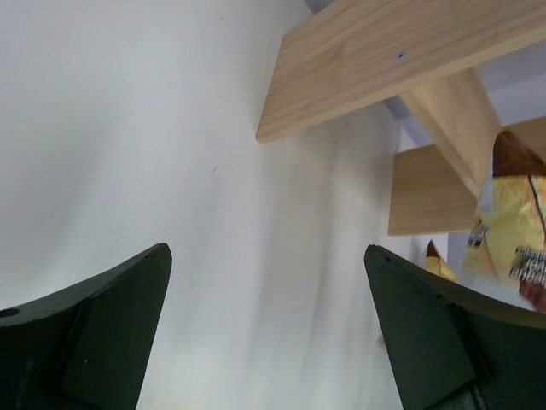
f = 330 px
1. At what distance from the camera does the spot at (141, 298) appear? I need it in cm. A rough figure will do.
roughly 11 cm
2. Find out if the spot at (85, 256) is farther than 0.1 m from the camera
yes
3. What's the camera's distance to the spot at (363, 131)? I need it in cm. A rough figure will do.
roughly 67 cm
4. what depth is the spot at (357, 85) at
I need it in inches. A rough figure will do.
roughly 14 in
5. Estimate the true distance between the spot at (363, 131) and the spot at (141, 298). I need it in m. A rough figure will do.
roughly 0.63 m
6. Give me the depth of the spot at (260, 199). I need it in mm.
roughly 454 mm
